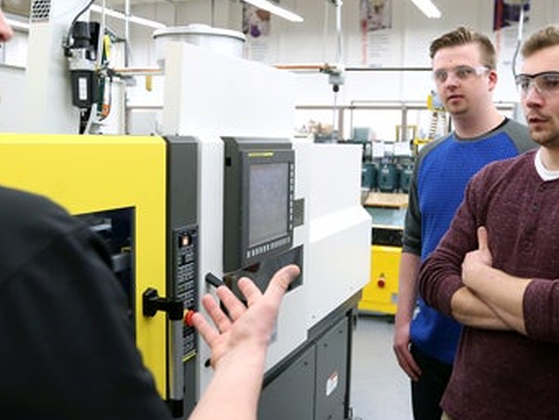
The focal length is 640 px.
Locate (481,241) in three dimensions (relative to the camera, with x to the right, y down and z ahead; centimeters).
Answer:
(52, 8, 161)

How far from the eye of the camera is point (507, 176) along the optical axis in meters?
1.64

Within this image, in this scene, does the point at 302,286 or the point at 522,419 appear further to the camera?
the point at 302,286

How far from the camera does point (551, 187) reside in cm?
151

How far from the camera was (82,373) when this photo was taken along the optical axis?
21.1 inches

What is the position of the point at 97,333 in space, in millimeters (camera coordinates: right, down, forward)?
(-155, 106, 554)

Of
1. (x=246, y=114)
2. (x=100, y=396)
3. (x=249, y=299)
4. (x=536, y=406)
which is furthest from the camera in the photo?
(x=246, y=114)

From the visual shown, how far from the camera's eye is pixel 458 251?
1688mm

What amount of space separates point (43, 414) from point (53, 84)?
134cm

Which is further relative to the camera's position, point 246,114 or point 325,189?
point 325,189

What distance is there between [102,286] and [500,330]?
1.17 meters

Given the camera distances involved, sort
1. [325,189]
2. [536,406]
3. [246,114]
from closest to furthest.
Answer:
[536,406], [246,114], [325,189]

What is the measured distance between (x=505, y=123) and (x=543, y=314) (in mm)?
1030

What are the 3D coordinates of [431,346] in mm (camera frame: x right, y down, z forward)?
(500, 445, 2048)

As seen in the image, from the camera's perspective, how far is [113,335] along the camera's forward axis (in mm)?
565

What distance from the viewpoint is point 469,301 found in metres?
1.52

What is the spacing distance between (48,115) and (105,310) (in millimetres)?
1254

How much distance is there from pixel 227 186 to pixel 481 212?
0.68 meters

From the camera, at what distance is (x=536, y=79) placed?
1574 millimetres

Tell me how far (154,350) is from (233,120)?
27.4 inches

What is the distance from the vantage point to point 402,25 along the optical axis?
967cm

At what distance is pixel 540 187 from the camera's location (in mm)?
1535
